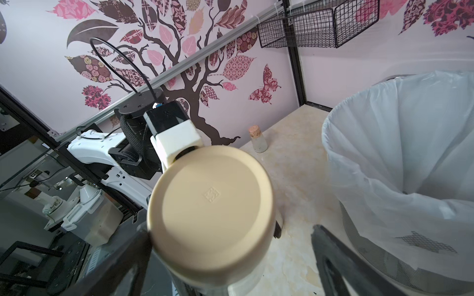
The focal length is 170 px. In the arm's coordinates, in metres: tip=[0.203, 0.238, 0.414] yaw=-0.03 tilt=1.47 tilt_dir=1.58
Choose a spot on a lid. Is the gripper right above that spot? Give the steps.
Lid: at (211, 218)
Spot straight below the gripper: (232, 237)
Gap right in the image: about -0.008 m
Gap up in the image: about 0.004 m
Image right, in the arm's axes = (cos(yaw), sin(yaw)) = (cos(-0.03), sin(-0.03)) = (1.000, -0.030)
Image up, in the arm's axes = (-sin(yaw), cos(yaw)) = (0.030, 1.000)
Move = gap right * image right + gap up * image up = -0.008 * (1.000, -0.030) + 0.004 * (0.030, 1.000) = (-0.008, 0.004) m
New position = tip + move = (0.203, 0.238) + (-0.008, 0.004) = (0.195, 0.242) m
Length of the move = sqrt((-0.008)^2 + 0.004^2) = 0.009 m
Lined up (within 0.02 m)? 0.009 < 0.02, so yes
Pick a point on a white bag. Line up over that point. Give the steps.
White bag: at (399, 132)
Spot straight below the gripper: (232, 237)
Gap right in the image: about 0.286 m
Gap up in the image: about 0.243 m
Image right, in the arm's axes = (cos(yaw), sin(yaw)) = (cos(-0.03), sin(-0.03)) = (1.000, -0.030)
Image up, in the arm's axes = (-sin(yaw), cos(yaw)) = (0.030, 1.000)
Move = gap right * image right + gap up * image up = 0.286 * (1.000, -0.030) + 0.243 * (0.030, 1.000) = (0.293, 0.234) m
New position = tip + move = (0.203, 0.238) + (0.293, 0.234) = (0.496, 0.472) m
Length of the move = sqrt(0.293^2 + 0.234^2) = 0.375 m
Already lined up (within 0.02 m)? 0.375 >= 0.02, so no
